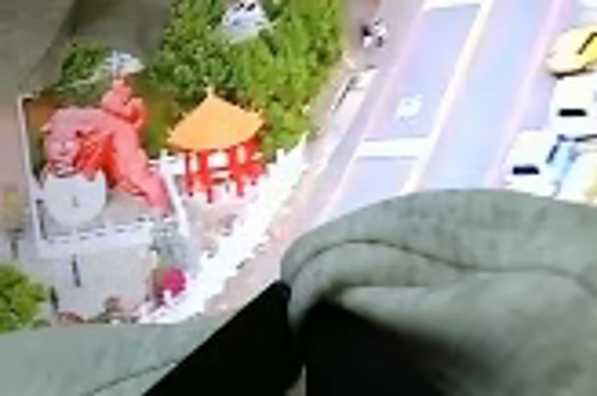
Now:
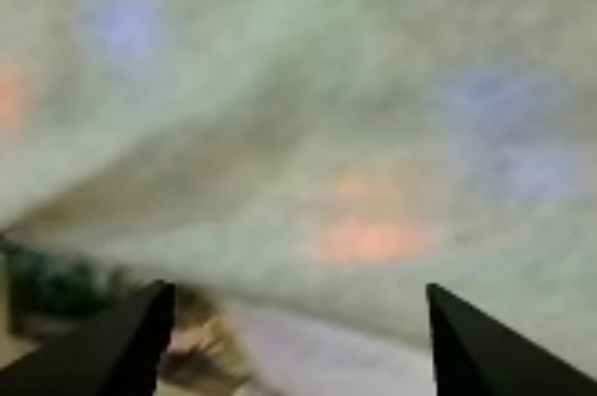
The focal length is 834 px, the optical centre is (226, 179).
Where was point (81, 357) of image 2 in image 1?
on the gripper
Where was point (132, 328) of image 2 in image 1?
on the gripper
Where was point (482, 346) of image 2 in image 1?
on the gripper
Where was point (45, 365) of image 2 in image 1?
on the gripper
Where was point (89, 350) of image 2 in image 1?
on the gripper
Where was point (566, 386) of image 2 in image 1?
on the gripper
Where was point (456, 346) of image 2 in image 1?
on the gripper
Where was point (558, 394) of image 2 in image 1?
on the gripper
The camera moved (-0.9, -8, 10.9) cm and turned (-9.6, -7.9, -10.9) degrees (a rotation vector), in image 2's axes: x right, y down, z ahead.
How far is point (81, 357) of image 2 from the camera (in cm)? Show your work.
Match in image 1: it moves with the camera, so can't triangulate
Depth by eye ≈ 12.8 cm
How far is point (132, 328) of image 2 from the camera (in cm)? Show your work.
Match in image 1: it moves with the camera, so can't triangulate
Depth by eye ≈ 14.0 cm
